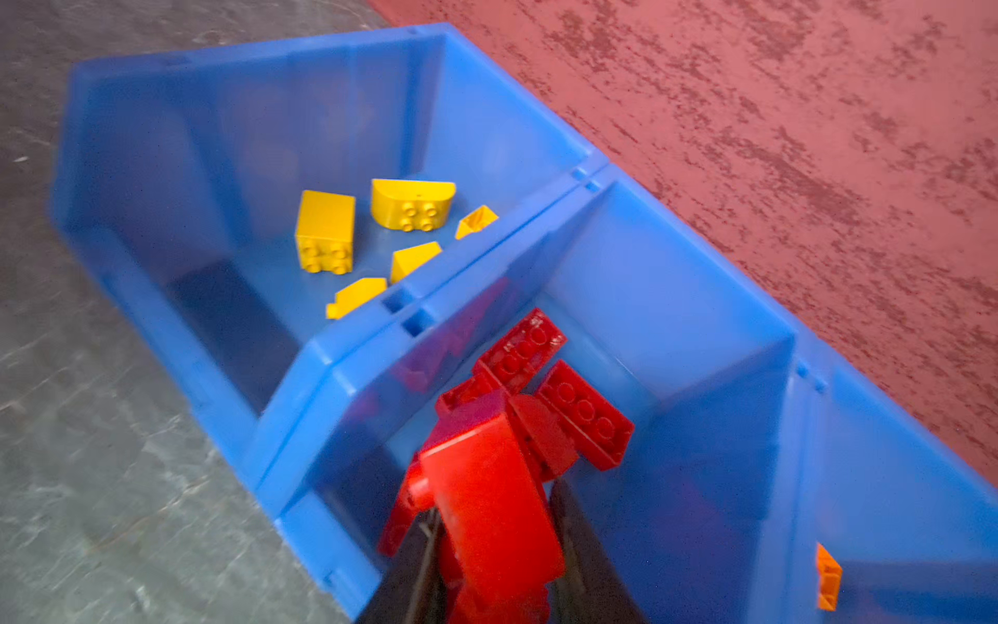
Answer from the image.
(1) If the image is cropped to the columns between its left edge and the red lego at pixel (601, 430)'s center, is the yellow block at pixel (324, 232)'s center inside the crop?
Solution: yes
(2) If the frame were rotated by one half-turn, where would the yellow block at pixel (324, 232) sit relative to the red lego at pixel (601, 430), right or left?
Solution: right
